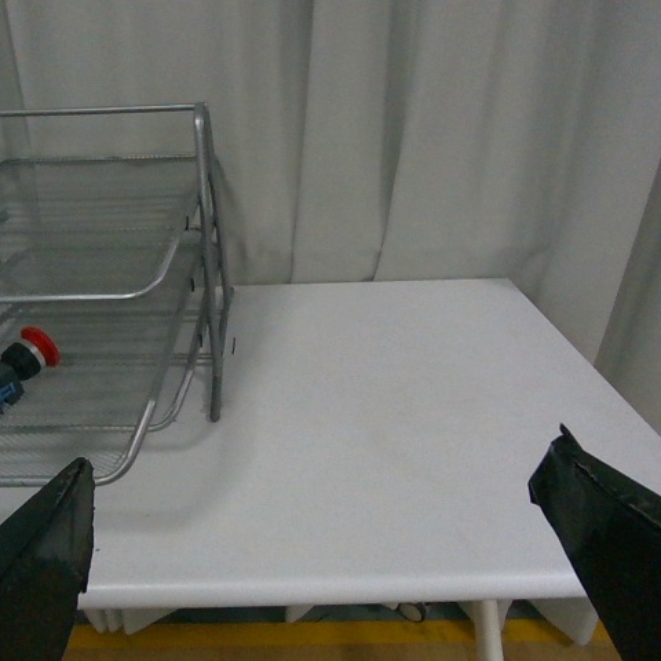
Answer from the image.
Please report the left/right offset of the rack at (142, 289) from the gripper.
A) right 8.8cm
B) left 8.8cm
B) left 8.8cm
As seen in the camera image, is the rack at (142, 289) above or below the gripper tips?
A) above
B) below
A) above
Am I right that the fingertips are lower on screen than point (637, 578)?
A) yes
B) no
B) no
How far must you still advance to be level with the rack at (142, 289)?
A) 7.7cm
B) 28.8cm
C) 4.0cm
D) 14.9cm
B) 28.8cm
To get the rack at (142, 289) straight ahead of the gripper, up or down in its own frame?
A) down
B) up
A) down
